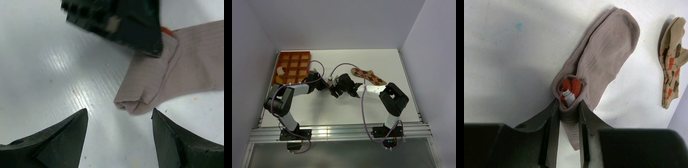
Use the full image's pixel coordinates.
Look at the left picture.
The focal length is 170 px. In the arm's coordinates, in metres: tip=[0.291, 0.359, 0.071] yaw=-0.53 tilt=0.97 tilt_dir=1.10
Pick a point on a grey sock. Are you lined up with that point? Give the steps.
Grey sock: pixel (206, 56)
Going straight down, the gripper lands at: (125, 112)
Gap right in the image ≈ 0.100 m
Gap up in the image ≈ 0.069 m
Image right, in the arm's axes = (cos(yaw), sin(yaw)) = (cos(-0.53), sin(-0.53)) = (0.863, -0.506)
Image up, in the arm's axes = (-sin(yaw), cos(yaw)) = (0.506, 0.863)
Move = gap right × image right + gap up × image up = 0.100 × (0.863, -0.506) + 0.069 × (0.506, 0.863) = (0.121, 0.009) m
New position = tip + move = (0.291, 0.359) + (0.121, 0.009) = (0.412, 0.368) m
Length of the move = √(0.121² + 0.009²) = 0.121 m
Lined up (within 0.02 m)? 0.121 ≥ 0.02, so no
